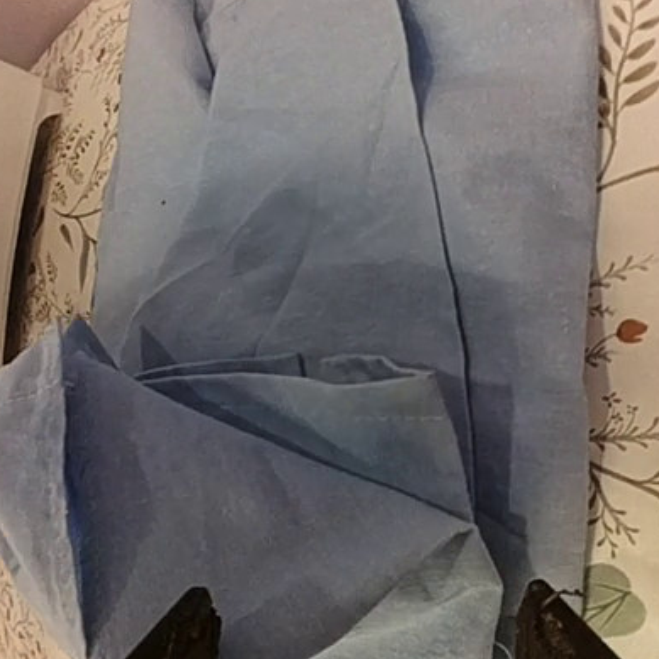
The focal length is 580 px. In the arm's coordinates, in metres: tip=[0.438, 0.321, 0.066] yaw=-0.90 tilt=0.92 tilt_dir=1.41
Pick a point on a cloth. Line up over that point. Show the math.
Cloth: pixel (349, 197)
Spot straight below the gripper: (487, 563)
Offset right in the picture ≈ -0.036 m
Offset up in the picture ≈ 0.099 m
Picture right, in the arm's axes = (cos(yaw), sin(yaw)) = (cos(-0.90), sin(-0.90)) = (0.622, -0.783)
Picture up, in the arm's axes = (-sin(yaw), cos(yaw)) = (0.783, 0.622)
Move = offset right * picture right + offset up * picture up = -0.036 * (0.622, -0.783) + 0.099 * (0.783, 0.622) = (0.055, 0.090) m
New position = tip + move = (0.438, 0.321) + (0.055, 0.090) = (0.493, 0.411) m
Length of the move = sqrt(0.055^2 + 0.090^2) = 0.105 m
Already lined up (within 0.02 m)? 0.105 >= 0.02, so no
